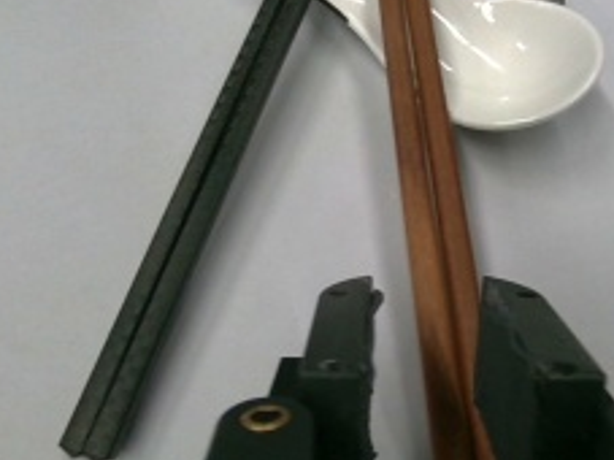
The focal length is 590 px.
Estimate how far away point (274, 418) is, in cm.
6.8
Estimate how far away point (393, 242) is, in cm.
14.6
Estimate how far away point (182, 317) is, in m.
0.140
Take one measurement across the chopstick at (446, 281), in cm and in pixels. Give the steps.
Physical span ≈ 1.3 cm
Edges: (414, 287), (478, 276)
Apparent span = √((478 − 414)² + (287 − 276)²) = 65 px
